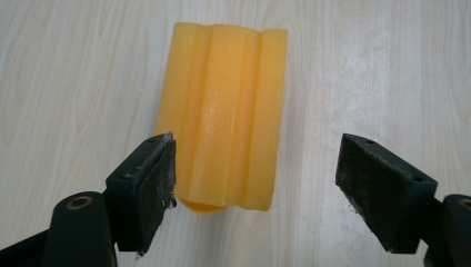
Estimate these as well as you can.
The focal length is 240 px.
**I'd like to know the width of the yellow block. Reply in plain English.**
The physical width of the yellow block comes out to 6.8 cm.

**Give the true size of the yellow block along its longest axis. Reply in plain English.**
The estimate for the length of the yellow block is 11.4 cm.

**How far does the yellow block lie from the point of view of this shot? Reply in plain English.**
The estimated depth of the yellow block from the camera is 13.7 cm.

